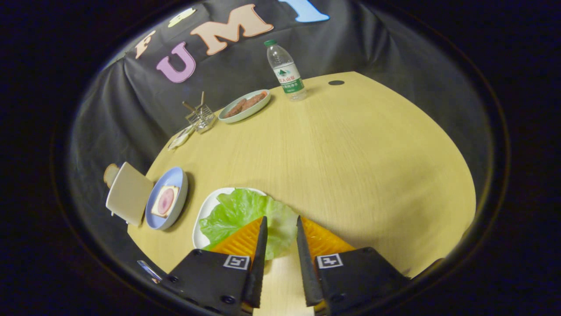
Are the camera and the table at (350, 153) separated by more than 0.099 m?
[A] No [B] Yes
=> B
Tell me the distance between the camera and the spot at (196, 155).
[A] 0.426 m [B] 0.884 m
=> A
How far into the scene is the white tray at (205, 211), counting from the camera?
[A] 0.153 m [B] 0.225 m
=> B
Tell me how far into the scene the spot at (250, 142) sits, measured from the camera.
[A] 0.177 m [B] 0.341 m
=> B
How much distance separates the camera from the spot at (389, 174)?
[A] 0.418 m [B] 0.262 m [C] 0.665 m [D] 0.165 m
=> D
